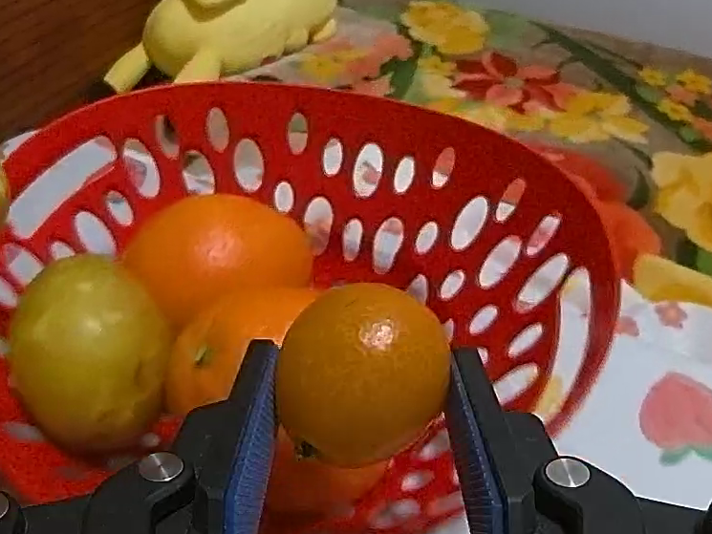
1. So which one is bigger in real life, the yellow-green fruit at 87,358 or the big orange at 363,372?
yellow-green fruit
2. Taking the red basket at 416,199 as the starting point, is the big orange at 363,372 up or down in the frame?
down
3. Find the yellow-green fruit at 87,358 in the image. Is the big orange at 363,372 to the right or left of it?
right
4. Determine if the yellow-green fruit at 87,358 sits right or left of the red basket at 416,199 in the picture.
left
5. Does moving the red basket at 416,199 to where the big orange at 363,372 is mean moving it farther from the camera or closer to the camera?
closer
